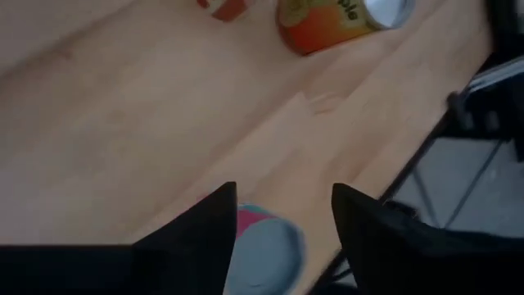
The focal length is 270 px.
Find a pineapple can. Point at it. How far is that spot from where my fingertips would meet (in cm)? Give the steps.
Where the fingertips would meet: pixel (288, 196), depth ≈ 11.0 cm
Pineapple can: pixel (319, 23), depth ≈ 21.6 cm
Forward = object depth − fingertip depth = 21.6 − 11.0 = 10.6 cm
Right of the fingertips ≈ 3.6 cm
Down from the fingertips ≈ -12.3 cm
Straight-line distance = √(forward² + right² + down²) = √(10.6² + 3.6² + (-12.3)²) = 16.6 cm
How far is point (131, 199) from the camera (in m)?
0.206
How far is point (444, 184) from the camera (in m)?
2.143
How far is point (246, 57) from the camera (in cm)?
24.4
